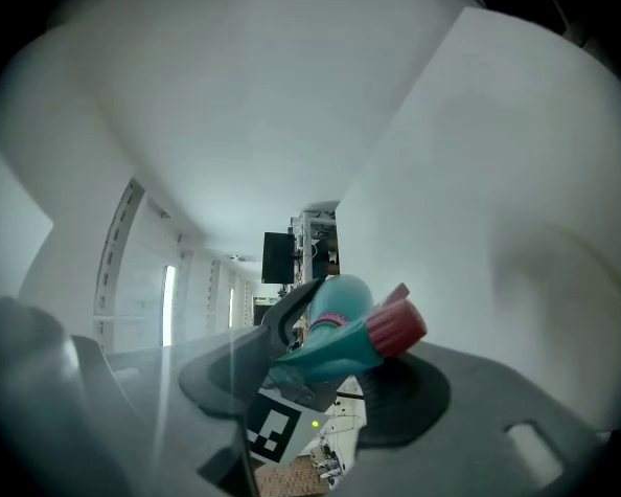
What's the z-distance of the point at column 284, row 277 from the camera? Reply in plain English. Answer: 1.71 meters.
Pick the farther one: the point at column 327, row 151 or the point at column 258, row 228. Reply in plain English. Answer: My answer is the point at column 258, row 228.
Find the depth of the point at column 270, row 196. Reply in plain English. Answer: Looks like 1.64 meters.
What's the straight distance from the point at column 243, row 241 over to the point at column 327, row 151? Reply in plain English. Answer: Best guess: 2.14 meters.
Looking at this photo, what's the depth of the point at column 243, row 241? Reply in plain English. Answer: About 2.68 meters from the camera.
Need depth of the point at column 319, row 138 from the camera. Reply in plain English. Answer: 1.03 meters or so.
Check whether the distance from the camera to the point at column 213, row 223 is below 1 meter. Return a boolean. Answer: false
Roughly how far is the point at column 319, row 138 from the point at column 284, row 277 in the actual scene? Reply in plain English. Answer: They're about 1.37 meters apart.
